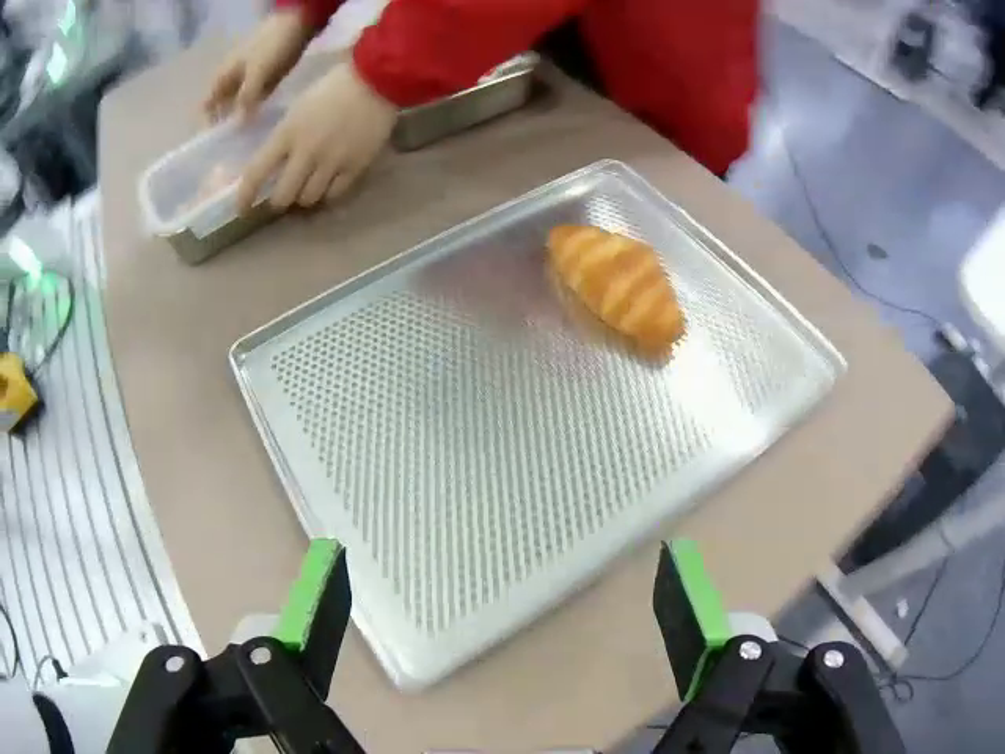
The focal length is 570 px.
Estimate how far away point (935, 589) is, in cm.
107.1
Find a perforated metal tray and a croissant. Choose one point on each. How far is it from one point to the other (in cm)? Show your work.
Perforated metal tray: at (482, 451), depth ≈ 39.1 cm
Croissant: at (613, 270), depth ≈ 41.1 cm
Gap across the image ≈ 16.2 cm
Depth gap = 41.1 - 39.1 = 2.0 cm
Straight-line distance = √(gap across the image² + depth gap²) = √(16.2² + 2.0²) = 16.3 cm
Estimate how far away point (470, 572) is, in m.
0.348
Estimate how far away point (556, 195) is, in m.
0.519
